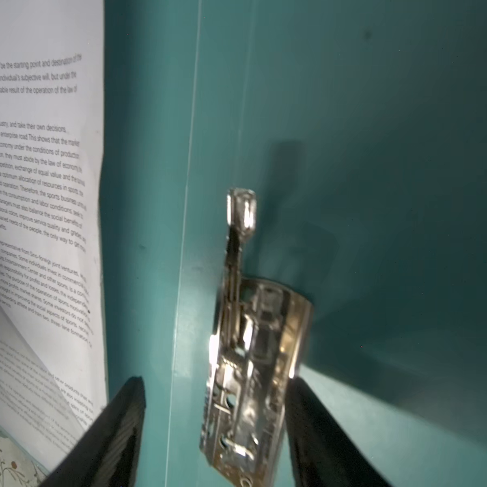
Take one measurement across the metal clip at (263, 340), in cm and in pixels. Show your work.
Physical size ≈ 3.5 cm
Opposite edges: (212, 334), (302, 345)
Size in the image = √((302 - 212)² + (345 - 334)²) = 91 px
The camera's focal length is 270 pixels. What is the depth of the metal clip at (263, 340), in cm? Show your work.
Distance = focal length · physical size / size in the image = 270 · 3.5 / 91 = 10.4 cm
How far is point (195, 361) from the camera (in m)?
0.128
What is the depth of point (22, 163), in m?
0.156
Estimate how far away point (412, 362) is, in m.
0.087
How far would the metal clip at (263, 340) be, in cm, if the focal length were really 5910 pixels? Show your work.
Distance = focal length · physical size / size in the image = 5910 · 3.5 / 91 = 227.3 cm
